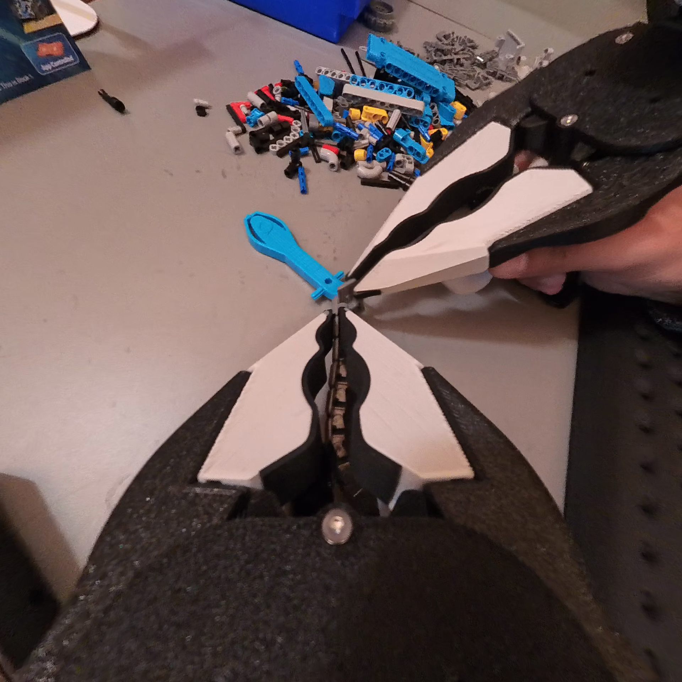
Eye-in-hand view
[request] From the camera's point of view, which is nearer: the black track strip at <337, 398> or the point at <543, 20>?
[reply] the black track strip at <337, 398>
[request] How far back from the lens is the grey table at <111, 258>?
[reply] approx. 17.2 centimeters
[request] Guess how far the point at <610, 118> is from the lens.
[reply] approx. 10.9 centimeters
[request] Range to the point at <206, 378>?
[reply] approx. 15.5 centimeters
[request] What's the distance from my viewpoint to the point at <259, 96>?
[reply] approx. 24.1 centimeters
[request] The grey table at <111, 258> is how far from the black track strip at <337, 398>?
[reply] approx. 16.0 centimeters
